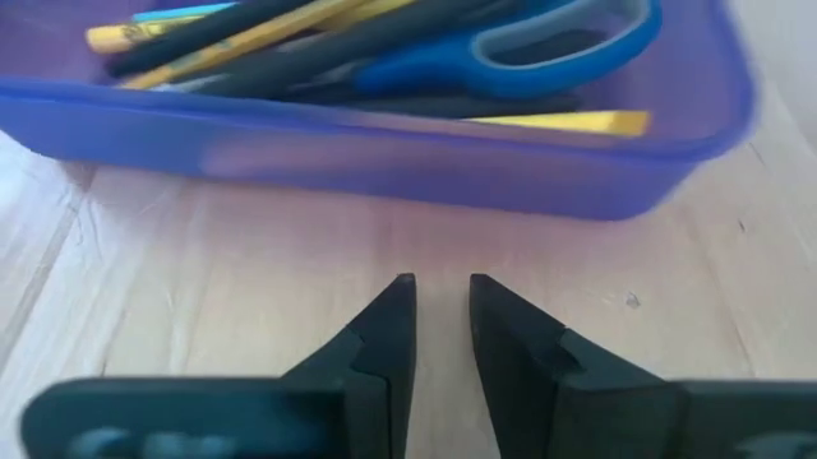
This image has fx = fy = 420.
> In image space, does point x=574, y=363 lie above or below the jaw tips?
Below.
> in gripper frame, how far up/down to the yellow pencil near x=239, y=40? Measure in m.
Up by 0.066 m.
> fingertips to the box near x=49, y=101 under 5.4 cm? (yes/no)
No.
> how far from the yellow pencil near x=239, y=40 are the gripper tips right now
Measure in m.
0.102 m.
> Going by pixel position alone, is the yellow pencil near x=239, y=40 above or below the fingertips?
Above.
